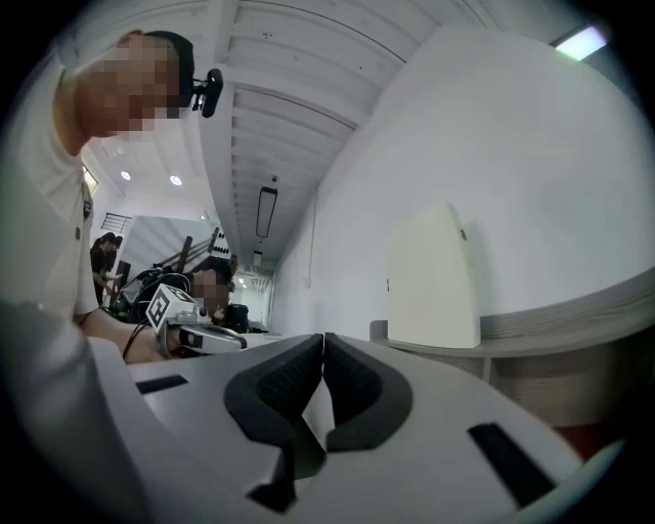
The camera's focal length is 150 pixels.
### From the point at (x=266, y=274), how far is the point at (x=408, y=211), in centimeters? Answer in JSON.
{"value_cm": 482.0}

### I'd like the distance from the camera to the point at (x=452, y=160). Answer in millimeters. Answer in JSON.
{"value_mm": 374}

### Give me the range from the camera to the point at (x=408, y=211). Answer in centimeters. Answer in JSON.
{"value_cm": 54.0}

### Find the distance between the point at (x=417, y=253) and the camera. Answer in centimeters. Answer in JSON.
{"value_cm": 35.9}

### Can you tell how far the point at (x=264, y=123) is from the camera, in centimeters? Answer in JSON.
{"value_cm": 113.4}

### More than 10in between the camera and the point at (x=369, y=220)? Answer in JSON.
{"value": true}

